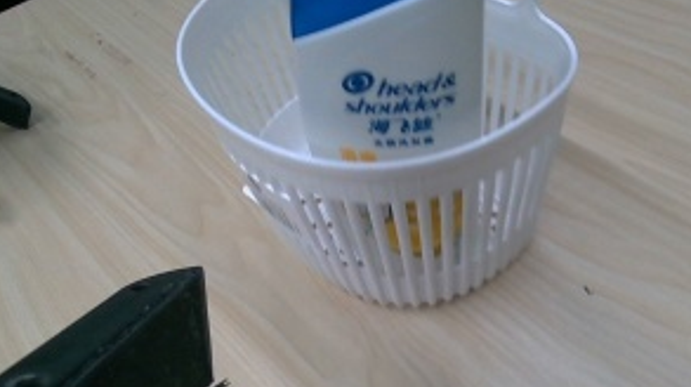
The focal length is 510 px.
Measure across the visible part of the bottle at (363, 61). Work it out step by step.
Real size ≈ 6.0 cm
Opposite edges: (298, 61), (482, 61)
Size in the image = 482 - 298 = 184 px
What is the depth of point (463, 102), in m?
0.173
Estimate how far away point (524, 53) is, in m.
0.206
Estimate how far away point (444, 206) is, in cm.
17.6
